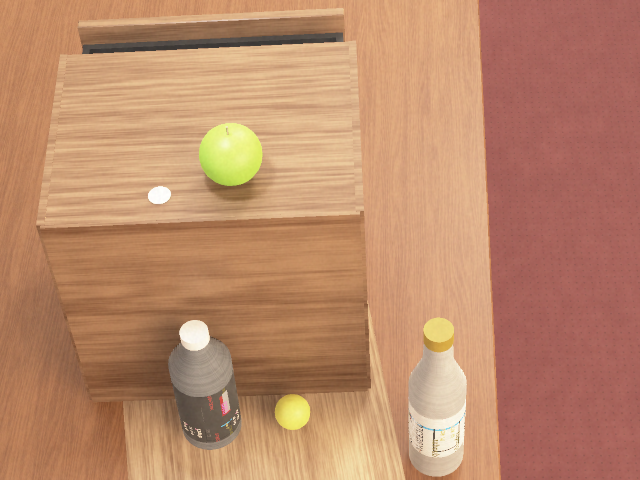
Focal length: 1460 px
<question>Could you estimate how far point (151,389) is from the camera in metres?</question>
<answer>1.7 metres or so.</answer>
<question>What's the additional depth of point (44,118) compared with the ball at (292,411) in metres?</question>
<answer>Something like 0.4 metres.</answer>
<question>Depth of the bottle at (437,404) from the viewer in metres?</question>
<answer>Estimated at 1.5 metres.</answer>
